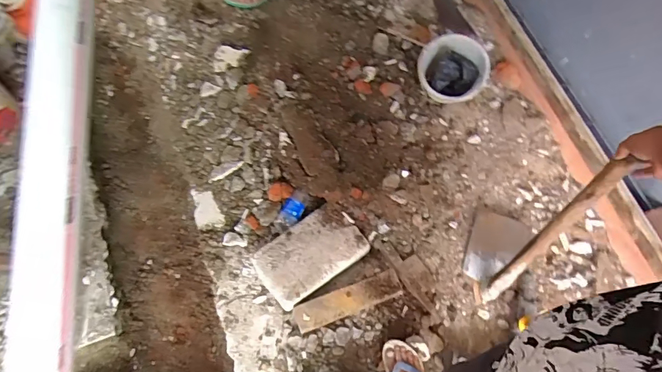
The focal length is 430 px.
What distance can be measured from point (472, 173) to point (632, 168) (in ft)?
2.724

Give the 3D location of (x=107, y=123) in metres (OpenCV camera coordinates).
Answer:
(-0.918, -0.258, 1.761)

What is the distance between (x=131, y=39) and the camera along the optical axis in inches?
70.11

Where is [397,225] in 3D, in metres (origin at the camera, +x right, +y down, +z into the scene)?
(0.224, 0.132, 1.435)

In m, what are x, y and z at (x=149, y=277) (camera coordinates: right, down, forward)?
(-0.641, 0.324, 1.511)

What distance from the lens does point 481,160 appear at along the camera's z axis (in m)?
1.617

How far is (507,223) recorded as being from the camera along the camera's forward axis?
4.936 ft

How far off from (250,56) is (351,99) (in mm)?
405

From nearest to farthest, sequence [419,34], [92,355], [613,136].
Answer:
1. [92,355]
2. [613,136]
3. [419,34]

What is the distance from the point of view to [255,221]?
1419 millimetres

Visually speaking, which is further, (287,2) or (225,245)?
(287,2)

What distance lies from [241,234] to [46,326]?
2.352 feet

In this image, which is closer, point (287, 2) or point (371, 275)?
point (371, 275)

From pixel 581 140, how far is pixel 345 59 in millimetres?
874

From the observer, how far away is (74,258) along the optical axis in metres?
0.667

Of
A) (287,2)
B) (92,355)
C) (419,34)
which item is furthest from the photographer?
(419,34)

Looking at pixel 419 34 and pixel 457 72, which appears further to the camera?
pixel 419 34

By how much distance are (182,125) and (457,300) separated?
113.2 cm

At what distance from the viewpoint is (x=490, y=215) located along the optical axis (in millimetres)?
1522

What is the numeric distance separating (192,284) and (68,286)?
2.848 ft

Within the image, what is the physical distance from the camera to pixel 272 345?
1278 mm

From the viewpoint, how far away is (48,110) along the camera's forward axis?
731mm

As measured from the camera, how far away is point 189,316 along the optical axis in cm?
147.2
